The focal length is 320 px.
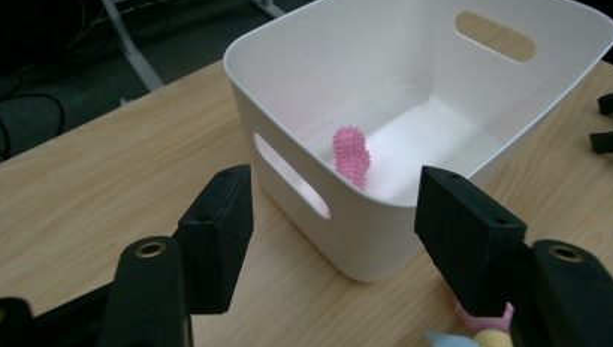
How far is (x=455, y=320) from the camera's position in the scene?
26.0 centimetres

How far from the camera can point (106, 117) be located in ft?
1.29

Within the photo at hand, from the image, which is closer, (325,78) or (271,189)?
(271,189)

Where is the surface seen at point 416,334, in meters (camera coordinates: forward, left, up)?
(0.255, -0.086, -0.126)

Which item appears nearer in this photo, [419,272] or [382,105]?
[419,272]

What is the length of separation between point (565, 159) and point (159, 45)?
64.99 inches

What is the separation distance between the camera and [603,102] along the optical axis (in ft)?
1.25

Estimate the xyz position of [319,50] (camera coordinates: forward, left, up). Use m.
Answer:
(0.293, -0.011, 0.112)

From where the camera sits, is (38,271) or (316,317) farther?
(38,271)

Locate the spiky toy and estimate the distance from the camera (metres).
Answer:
[352, 153], 0.290 metres

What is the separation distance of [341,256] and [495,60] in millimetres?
250

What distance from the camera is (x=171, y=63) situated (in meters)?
1.45

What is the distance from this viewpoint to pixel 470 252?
0.08 meters

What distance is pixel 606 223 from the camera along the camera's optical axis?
0.31m

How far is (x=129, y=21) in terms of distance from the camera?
165.6 cm

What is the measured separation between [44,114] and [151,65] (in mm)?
468

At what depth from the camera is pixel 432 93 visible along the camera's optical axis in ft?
1.28

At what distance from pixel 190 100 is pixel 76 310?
38.2 cm
